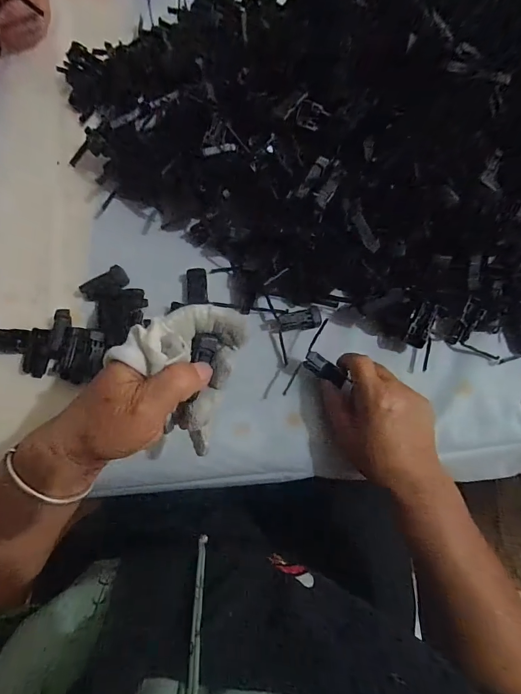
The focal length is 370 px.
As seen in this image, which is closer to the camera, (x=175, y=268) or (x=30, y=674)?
(x=30, y=674)

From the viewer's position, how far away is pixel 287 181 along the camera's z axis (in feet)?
1.205

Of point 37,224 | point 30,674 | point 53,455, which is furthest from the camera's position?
point 37,224

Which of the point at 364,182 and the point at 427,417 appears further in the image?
the point at 364,182

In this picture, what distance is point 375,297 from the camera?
379 mm

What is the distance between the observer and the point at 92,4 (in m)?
0.548

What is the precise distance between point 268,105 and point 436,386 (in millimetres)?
316

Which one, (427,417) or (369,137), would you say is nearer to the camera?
(427,417)

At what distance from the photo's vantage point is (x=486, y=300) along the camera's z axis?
15.00 inches

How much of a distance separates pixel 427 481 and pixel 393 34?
372 millimetres

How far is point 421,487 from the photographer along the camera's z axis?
0.287 m

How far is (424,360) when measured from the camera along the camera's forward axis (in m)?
0.373

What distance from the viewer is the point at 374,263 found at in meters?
0.375

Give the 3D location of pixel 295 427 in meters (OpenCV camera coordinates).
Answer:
(0.033, 0.078, 0.341)

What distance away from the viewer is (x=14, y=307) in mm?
365

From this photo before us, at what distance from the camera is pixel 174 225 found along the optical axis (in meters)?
0.424

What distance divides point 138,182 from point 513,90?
1.199 feet

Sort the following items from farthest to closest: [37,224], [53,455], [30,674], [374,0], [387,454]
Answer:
1. [37,224]
2. [374,0]
3. [387,454]
4. [53,455]
5. [30,674]

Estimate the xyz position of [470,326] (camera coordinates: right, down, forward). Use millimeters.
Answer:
(208, -18, 379)

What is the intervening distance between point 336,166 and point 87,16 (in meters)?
0.469

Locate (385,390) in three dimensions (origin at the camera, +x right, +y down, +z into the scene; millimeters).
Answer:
(99, 37, 295)

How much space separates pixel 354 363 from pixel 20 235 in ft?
1.243

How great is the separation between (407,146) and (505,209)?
0.339 feet
